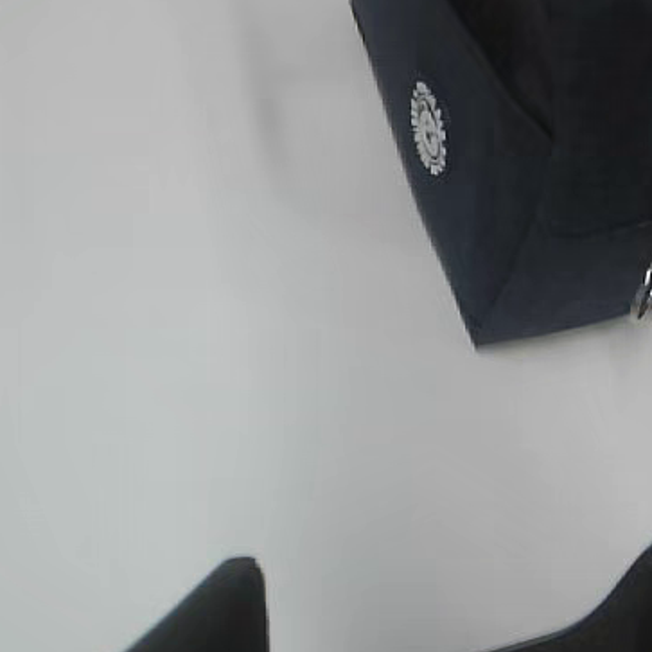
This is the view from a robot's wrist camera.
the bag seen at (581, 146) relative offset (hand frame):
Right: 1 inch, then up: 2 inches, then forward: 6 inches
